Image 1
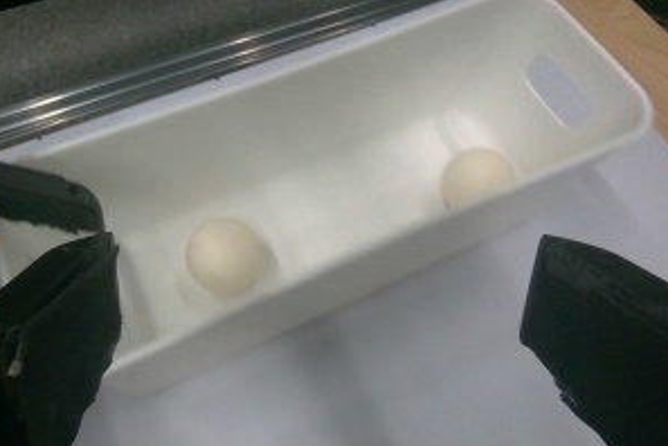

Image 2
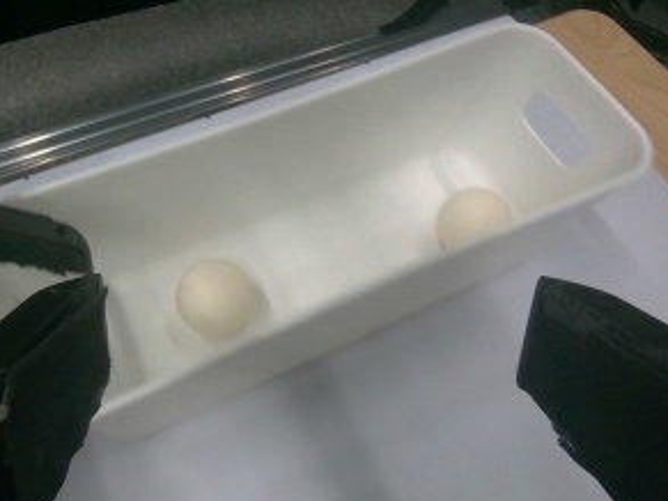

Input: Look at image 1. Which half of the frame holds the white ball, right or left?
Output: left
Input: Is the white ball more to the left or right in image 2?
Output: left
